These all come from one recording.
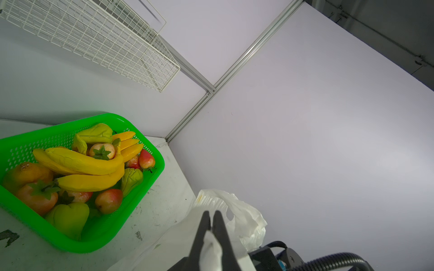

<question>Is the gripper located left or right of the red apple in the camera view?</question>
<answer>Right</answer>
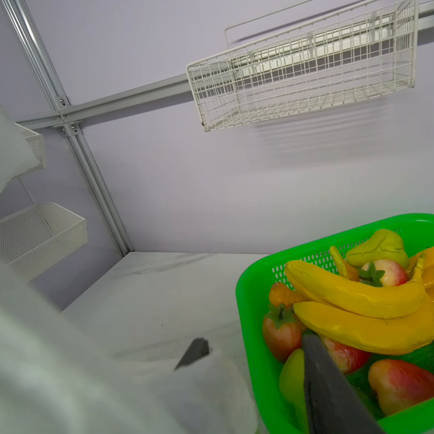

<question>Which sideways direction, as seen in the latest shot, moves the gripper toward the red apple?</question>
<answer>Right</answer>
